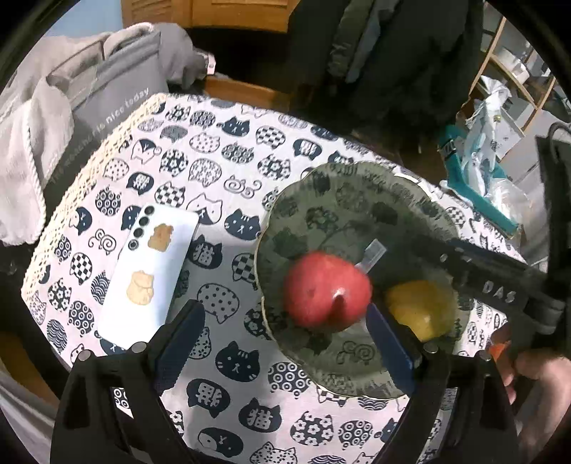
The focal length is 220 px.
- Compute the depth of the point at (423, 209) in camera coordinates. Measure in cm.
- 23.9 cm.
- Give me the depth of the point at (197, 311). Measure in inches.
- 3.9 in.
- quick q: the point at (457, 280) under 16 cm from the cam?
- Yes.
